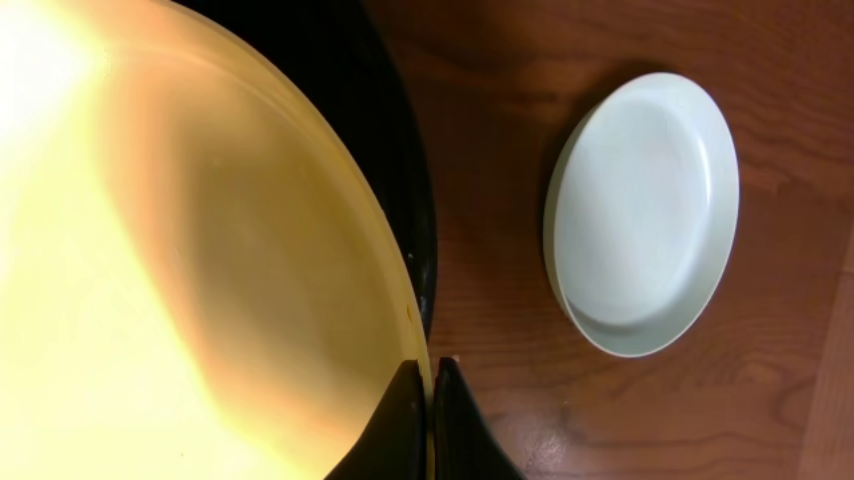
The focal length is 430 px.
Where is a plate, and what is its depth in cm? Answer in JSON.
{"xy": [642, 200], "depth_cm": 30.0}
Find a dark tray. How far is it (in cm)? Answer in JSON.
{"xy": [315, 38], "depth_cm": 18.2}
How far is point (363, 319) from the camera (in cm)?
12.7
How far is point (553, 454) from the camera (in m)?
0.297
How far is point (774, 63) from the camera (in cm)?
35.6
